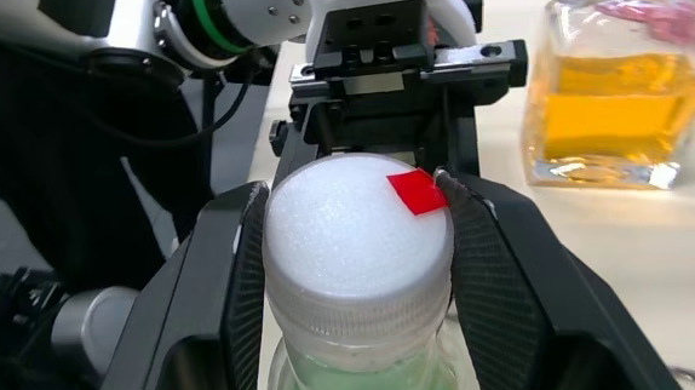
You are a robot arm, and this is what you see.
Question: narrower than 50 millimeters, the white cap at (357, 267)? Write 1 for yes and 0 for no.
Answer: 1

